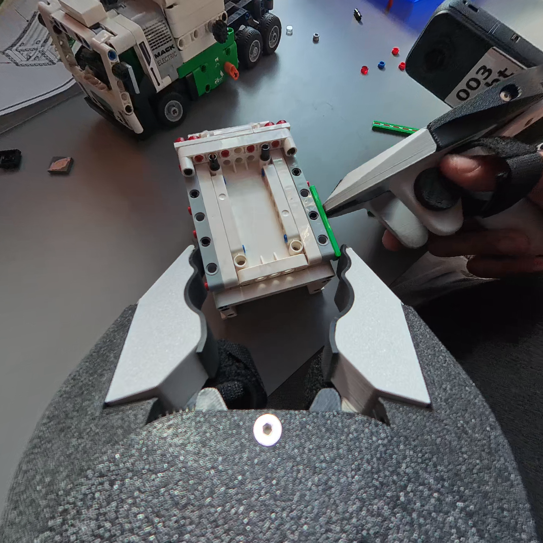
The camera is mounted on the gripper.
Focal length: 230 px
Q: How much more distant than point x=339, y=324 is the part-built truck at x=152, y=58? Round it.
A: 9 cm
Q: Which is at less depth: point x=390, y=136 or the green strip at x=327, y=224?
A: the green strip at x=327, y=224
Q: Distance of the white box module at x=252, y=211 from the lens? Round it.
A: 14 cm
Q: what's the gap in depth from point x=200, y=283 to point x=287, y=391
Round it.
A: 5 cm
